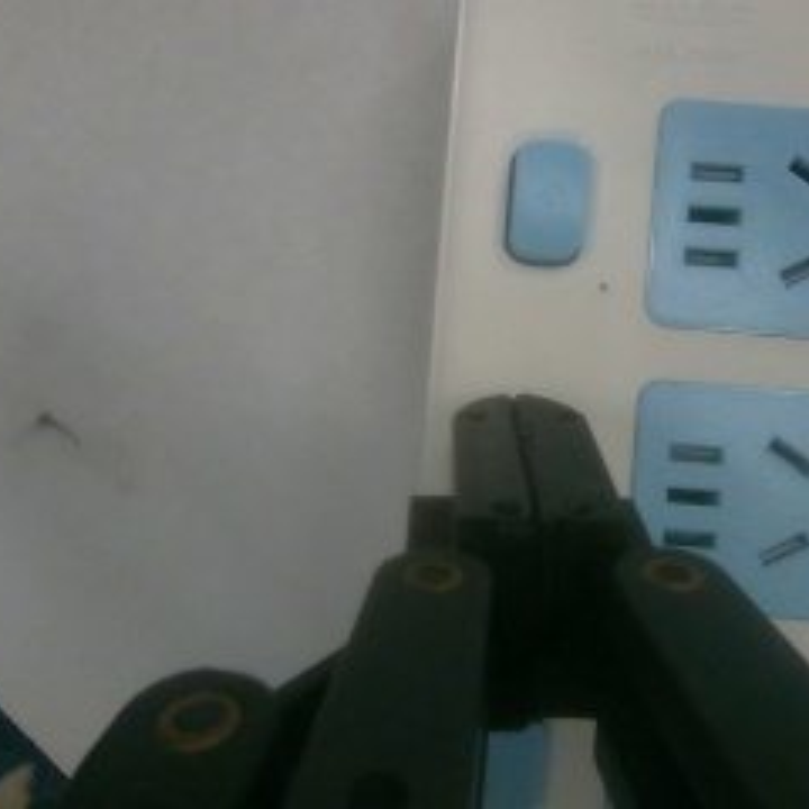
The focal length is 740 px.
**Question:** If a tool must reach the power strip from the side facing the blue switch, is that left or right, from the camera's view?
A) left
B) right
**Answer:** A)

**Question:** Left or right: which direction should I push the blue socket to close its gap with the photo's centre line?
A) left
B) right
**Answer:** A)

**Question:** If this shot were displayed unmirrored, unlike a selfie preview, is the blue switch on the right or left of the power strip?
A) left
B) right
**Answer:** A)

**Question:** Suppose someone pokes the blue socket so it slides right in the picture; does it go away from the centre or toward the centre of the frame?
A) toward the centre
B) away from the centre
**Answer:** B)

